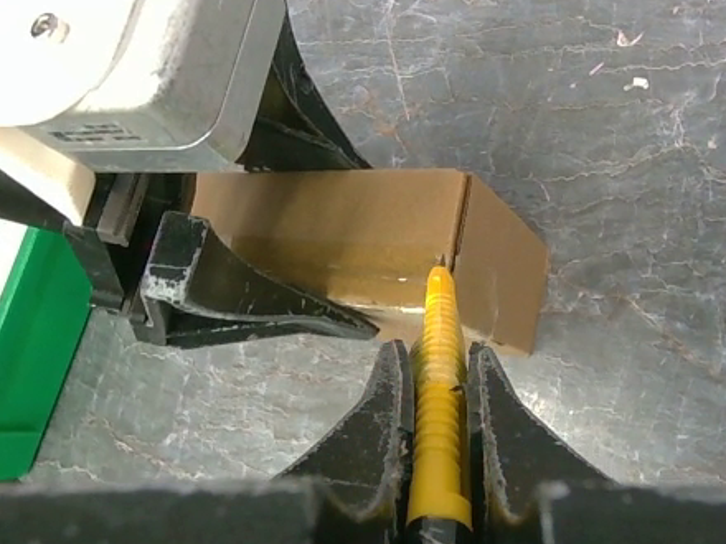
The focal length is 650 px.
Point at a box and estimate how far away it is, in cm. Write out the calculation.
Position in the image: (358, 236)
Endpoints: (361, 311), (377, 170)
Span in pixels = √((377 − 361)² + (311 − 170)²) = 142 px
Actual span ≈ 5.2 cm
Distance = focal length × actual span ÷ span in pixels = 650 × 5.2 ÷ 142 = 23.8 cm
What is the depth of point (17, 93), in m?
0.105
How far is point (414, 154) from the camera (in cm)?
34.2
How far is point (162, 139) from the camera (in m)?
0.111
